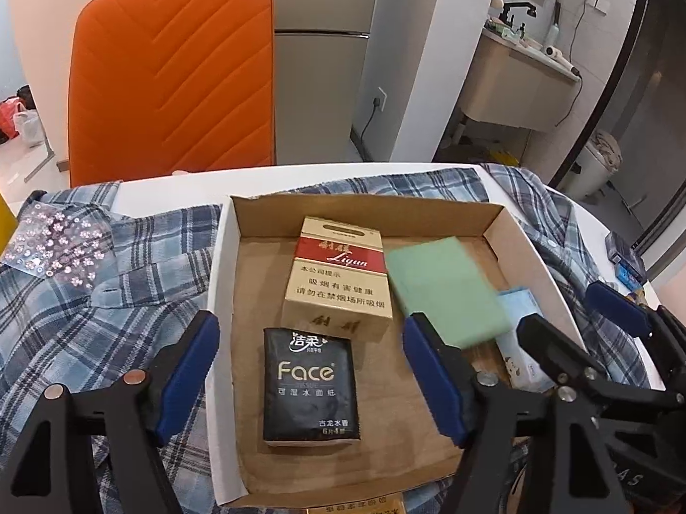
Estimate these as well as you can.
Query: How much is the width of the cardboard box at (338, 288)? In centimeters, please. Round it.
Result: Around 6 centimeters across.
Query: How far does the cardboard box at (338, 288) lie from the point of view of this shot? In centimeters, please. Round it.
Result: 16 centimeters from the camera.
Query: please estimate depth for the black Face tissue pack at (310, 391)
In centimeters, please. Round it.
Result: Its depth is about 14 centimeters.
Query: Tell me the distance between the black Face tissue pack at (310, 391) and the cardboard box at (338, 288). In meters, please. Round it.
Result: About 0.06 meters.
